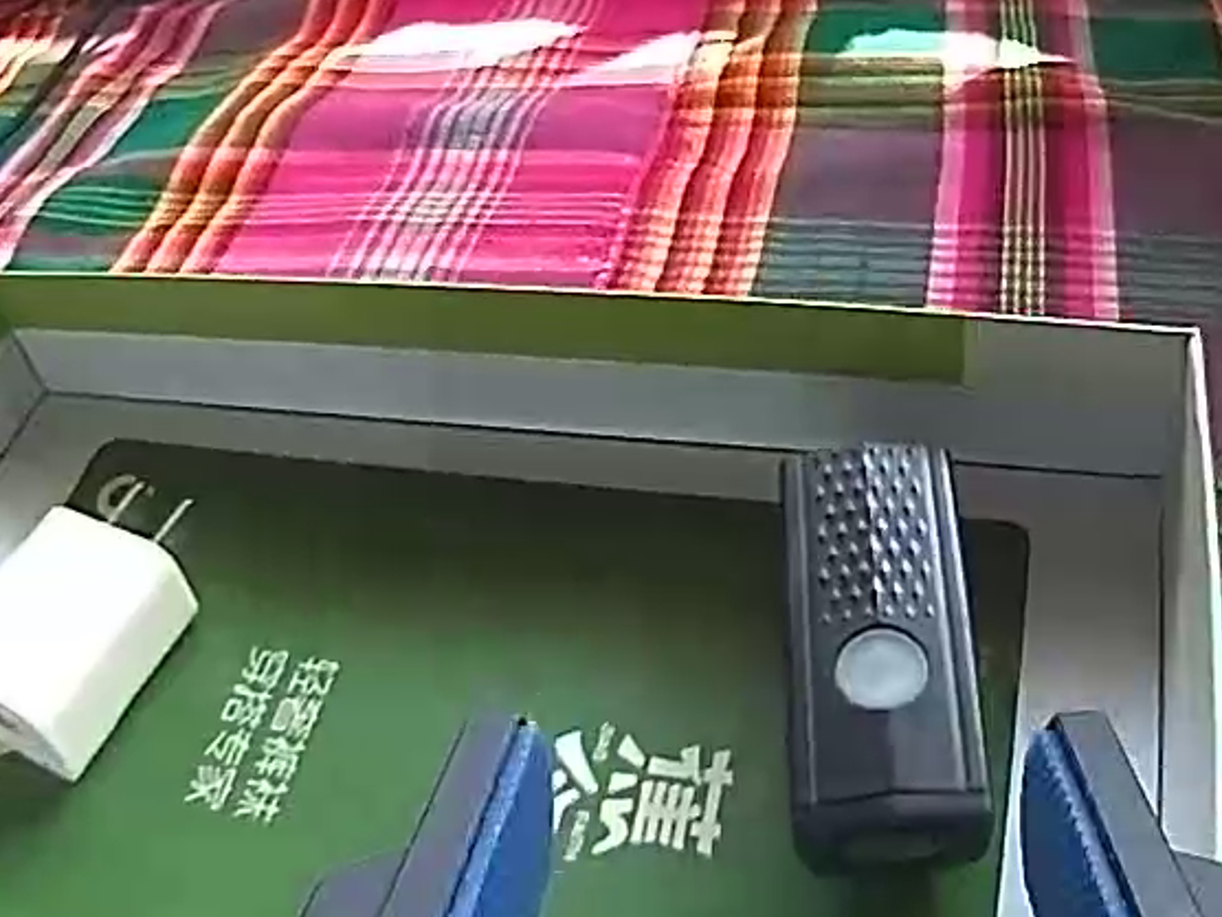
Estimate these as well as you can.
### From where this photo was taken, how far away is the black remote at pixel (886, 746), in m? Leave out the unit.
0.175

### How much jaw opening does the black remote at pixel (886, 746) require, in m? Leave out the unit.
0.026

